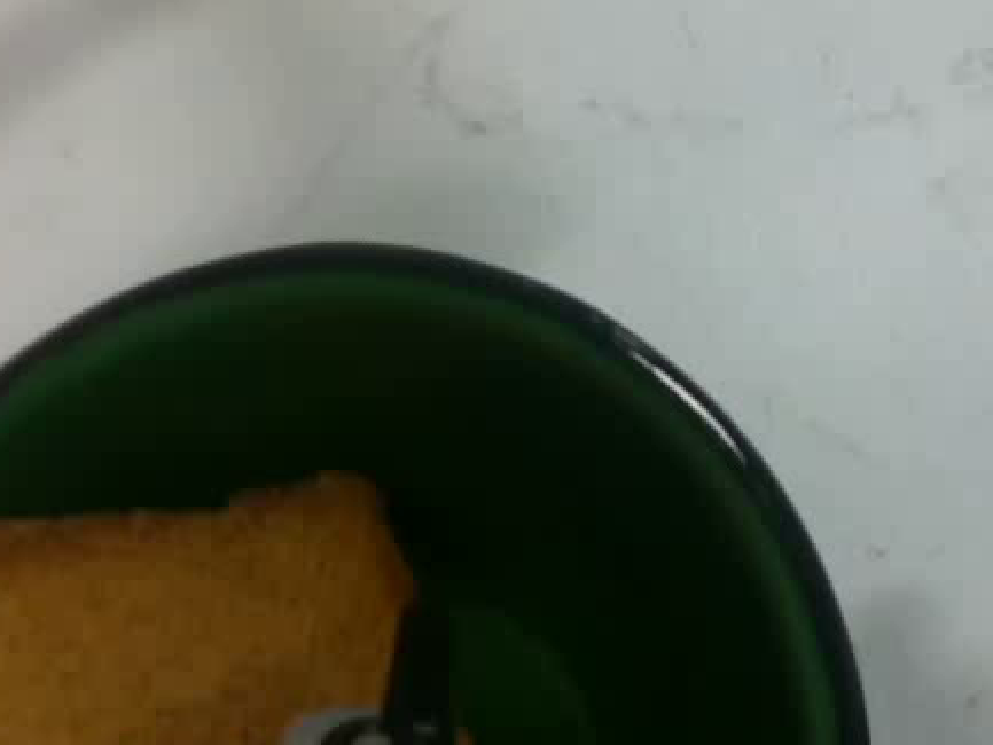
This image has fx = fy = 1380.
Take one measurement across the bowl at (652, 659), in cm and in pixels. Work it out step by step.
Real span ≈ 13.7 cm
Edge pixels: (39, 342), (853, 666)
Span in pixels = √((853 − 39)² + (666 − 342)²) = 876 px
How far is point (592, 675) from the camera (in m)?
0.26
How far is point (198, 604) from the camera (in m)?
0.21
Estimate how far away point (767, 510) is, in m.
0.23
